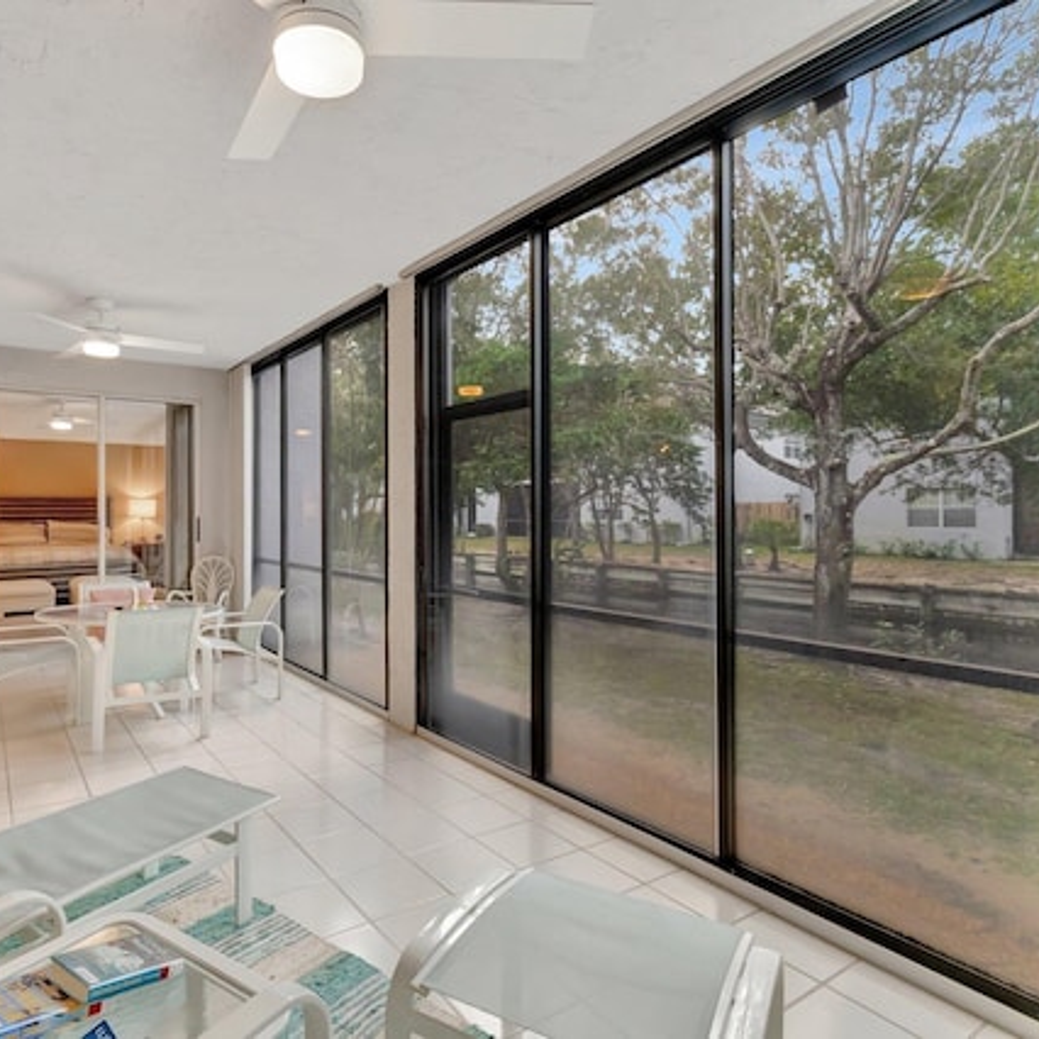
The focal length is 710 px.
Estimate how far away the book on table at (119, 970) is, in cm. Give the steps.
Edge pixels: (51, 983), (162, 944)
Physical size ≈ 23.7 cm
Size in the image = √((162 - 51)² + (983 - 944)²) = 118 px
Distance = focal length · physical size / size in the image = 710 · 23.7 / 118 = 142.6 cm
